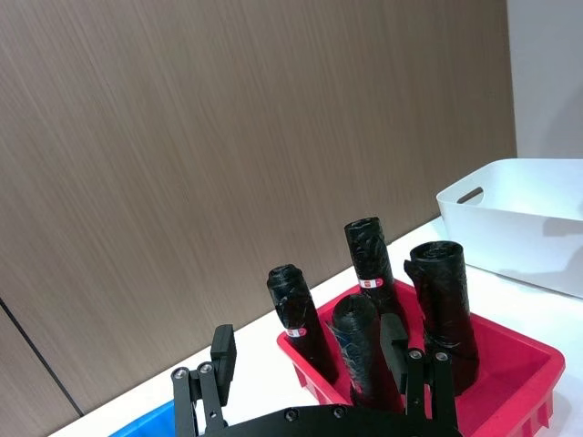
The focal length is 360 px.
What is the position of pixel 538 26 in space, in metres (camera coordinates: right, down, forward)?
(0.491, -0.373, 0.712)

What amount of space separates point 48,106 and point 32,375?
0.355 metres

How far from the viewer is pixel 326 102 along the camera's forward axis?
1.980ft

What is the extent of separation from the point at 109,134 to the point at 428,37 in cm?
58.3

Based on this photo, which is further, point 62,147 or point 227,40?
point 227,40

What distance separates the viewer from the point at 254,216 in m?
0.584

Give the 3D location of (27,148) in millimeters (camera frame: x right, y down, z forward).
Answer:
(-324, -78, 434)

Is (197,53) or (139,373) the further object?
(139,373)

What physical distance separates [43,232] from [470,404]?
53.5 centimetres

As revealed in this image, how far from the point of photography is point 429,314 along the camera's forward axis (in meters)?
0.355

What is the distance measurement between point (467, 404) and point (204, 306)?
385mm

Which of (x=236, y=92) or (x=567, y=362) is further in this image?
(x=236, y=92)

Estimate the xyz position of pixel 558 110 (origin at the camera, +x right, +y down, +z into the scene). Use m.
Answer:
(0.555, -0.214, 0.742)

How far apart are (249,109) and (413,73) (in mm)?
335

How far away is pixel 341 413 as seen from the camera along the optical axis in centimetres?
13.0

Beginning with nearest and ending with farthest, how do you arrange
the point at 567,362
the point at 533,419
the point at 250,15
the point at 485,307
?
1. the point at 533,419
2. the point at 567,362
3. the point at 485,307
4. the point at 250,15

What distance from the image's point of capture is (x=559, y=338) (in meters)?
0.404

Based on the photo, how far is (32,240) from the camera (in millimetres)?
452

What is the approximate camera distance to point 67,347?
0.492 m

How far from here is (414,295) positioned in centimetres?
44.9

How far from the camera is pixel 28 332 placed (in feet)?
1.536

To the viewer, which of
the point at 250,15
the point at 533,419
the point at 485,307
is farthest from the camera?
the point at 250,15

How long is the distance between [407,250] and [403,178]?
0.470ft
